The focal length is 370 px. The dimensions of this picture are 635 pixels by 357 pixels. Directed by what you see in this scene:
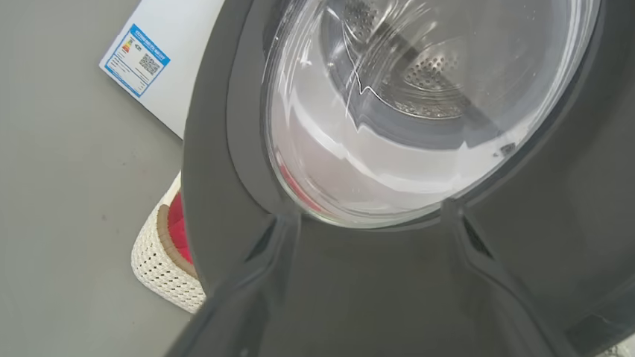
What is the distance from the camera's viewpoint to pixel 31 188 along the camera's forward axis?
0.54 metres

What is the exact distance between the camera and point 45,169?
56.3 centimetres

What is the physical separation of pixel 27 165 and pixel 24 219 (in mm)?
82

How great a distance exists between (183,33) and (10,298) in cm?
38.8

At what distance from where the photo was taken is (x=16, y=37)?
614mm

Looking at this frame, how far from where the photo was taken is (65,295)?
0.51 m

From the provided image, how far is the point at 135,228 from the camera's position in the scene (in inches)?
24.37

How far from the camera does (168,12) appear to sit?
49.6 centimetres

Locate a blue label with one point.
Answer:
[135,60]

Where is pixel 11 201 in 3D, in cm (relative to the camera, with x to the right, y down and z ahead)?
(-39.8, 3.0, 51.4)

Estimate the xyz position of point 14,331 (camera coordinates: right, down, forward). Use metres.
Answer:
(-0.353, 0.179, 0.454)

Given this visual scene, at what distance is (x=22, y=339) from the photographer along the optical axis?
0.46 meters

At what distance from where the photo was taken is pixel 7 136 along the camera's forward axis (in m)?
0.54
